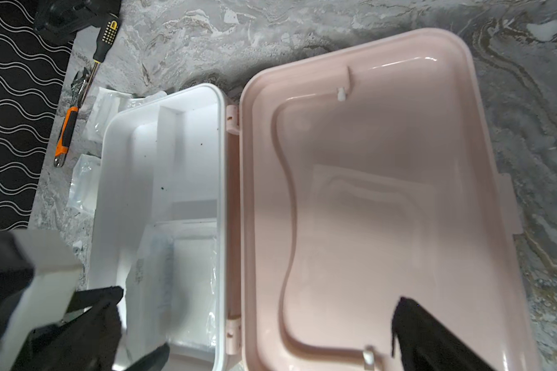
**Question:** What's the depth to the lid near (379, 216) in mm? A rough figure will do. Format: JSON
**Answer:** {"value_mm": 197}

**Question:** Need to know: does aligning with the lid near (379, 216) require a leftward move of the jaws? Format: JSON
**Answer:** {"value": false}

